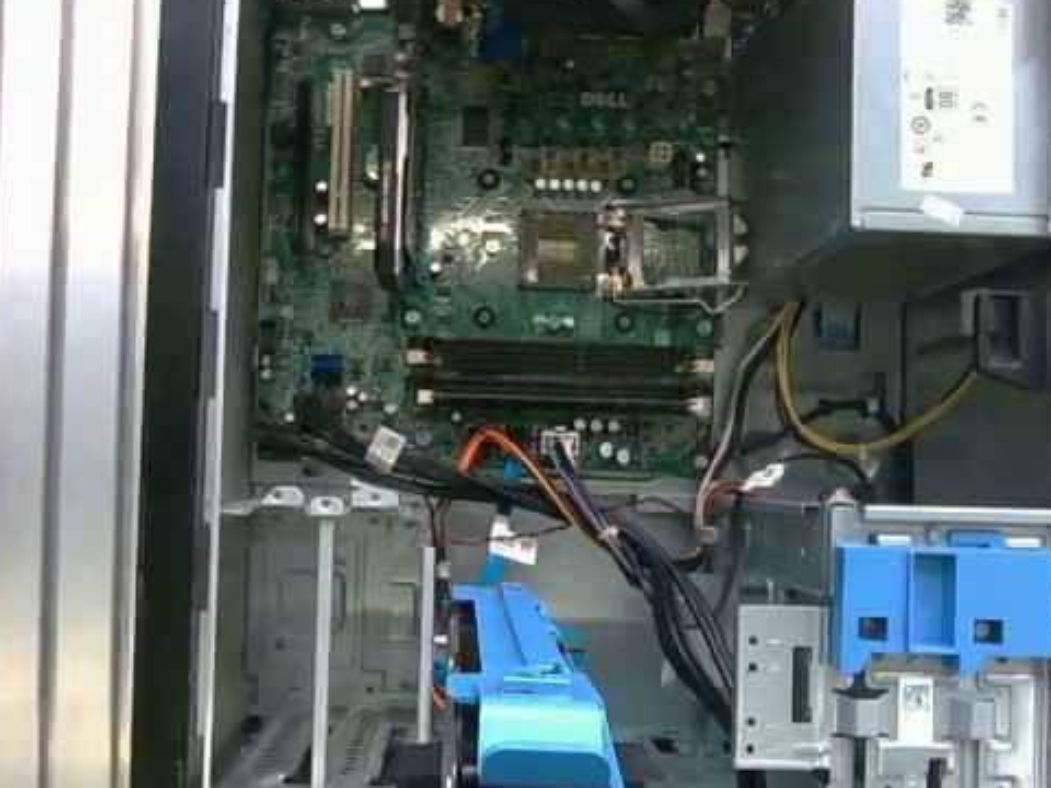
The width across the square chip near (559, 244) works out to 41 millimetres.
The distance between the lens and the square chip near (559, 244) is 465 millimetres.
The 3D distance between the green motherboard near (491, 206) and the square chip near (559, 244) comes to 42 millimetres.
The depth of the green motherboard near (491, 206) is 466 millimetres.
